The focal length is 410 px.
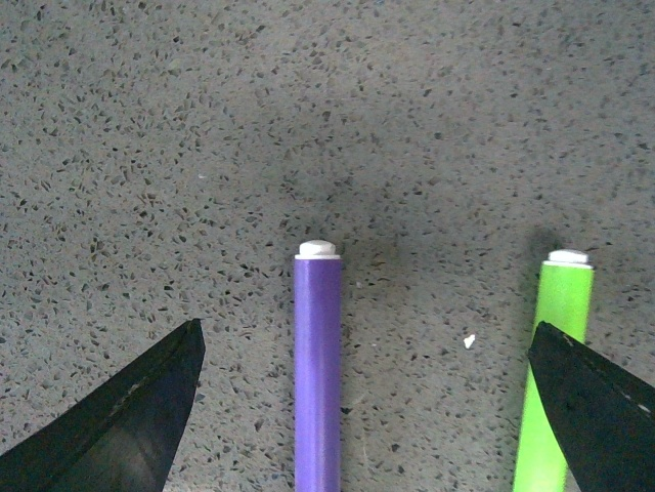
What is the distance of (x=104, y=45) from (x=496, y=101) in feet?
0.494

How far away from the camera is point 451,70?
0.152m

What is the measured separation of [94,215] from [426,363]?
0.134 metres

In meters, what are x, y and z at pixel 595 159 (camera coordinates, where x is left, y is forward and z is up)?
(-0.099, 0.149, 0.034)

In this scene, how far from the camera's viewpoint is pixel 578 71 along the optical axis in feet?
0.497

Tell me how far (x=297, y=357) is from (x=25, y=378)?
103mm

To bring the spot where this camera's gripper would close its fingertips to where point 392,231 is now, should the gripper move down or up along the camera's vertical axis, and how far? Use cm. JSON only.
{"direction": "up", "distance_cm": 2.9}

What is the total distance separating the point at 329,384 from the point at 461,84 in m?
0.119

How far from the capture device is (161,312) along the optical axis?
0.149 m

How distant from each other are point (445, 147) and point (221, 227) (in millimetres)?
88

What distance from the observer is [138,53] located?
15.5 cm

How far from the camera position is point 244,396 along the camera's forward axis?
5.83 inches

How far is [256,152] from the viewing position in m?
0.152

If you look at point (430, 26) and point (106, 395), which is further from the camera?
point (430, 26)

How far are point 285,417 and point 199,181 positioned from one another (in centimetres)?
9.2

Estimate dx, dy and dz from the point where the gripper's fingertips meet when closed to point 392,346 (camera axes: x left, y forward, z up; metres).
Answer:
(-0.015, 0.046, -0.013)

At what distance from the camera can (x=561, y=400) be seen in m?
0.089

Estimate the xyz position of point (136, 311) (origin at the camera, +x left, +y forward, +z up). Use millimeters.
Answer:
(70, 150, -22)

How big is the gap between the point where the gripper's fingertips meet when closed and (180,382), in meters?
0.043

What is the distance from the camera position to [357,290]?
14.9 cm

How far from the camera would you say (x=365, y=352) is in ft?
0.486

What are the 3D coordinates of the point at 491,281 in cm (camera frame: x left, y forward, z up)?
(-6.0, 14.8, -1.1)

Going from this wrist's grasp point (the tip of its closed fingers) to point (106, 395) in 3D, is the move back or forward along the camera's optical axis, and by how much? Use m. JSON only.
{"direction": "back", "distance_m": 0.031}

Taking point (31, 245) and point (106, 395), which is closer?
point (106, 395)
